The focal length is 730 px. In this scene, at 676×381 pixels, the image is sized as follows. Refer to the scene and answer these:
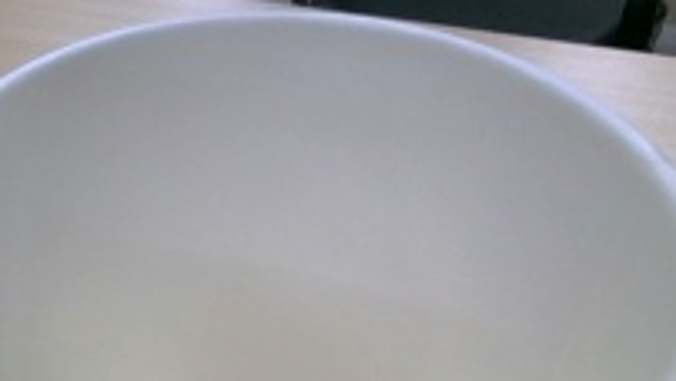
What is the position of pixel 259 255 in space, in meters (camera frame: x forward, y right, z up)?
(0.103, -0.011, -0.009)

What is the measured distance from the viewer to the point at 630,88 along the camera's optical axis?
1.157 ft

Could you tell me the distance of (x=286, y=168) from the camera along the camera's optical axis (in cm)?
9.8

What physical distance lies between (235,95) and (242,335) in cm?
3.9

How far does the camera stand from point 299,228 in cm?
10.2

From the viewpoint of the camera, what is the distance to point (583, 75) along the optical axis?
0.360 meters

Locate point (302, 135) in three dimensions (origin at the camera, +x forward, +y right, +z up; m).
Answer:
(0.095, -0.005, 0.007)

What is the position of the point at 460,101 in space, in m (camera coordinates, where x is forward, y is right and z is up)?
(0.088, 0.014, 0.010)

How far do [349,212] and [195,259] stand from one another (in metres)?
0.022

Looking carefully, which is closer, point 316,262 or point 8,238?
point 8,238

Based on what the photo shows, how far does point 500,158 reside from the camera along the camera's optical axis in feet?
0.288

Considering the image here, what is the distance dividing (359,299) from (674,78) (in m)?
0.305

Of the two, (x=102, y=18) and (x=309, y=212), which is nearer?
(x=309, y=212)

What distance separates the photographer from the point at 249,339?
0.113 meters

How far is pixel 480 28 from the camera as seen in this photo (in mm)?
951

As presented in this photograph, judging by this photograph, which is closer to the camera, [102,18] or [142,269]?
[142,269]

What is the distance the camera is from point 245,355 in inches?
4.54

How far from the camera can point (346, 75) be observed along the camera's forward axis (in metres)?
0.092

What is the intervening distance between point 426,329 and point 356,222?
0.056 feet

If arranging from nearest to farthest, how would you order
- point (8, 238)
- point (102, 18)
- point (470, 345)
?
point (8, 238) < point (470, 345) < point (102, 18)

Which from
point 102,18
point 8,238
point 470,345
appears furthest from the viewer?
point 102,18
